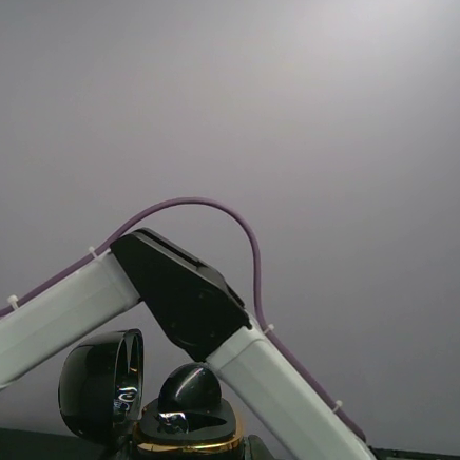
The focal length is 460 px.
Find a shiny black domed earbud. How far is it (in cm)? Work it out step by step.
Position in the image: (191, 384)
Opposite edges: (188, 365), (190, 409)
Span in pixels = sqrt((190 - 188)^2 + (409 - 365)^2) = 44 px
Real span: about 4.5 cm
Distance from the camera = focal length * real span / span in pixels = 460 * 4.5 / 44 = 47.0 cm
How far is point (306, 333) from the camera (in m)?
0.752
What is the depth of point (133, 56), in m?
0.824
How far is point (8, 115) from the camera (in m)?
0.899
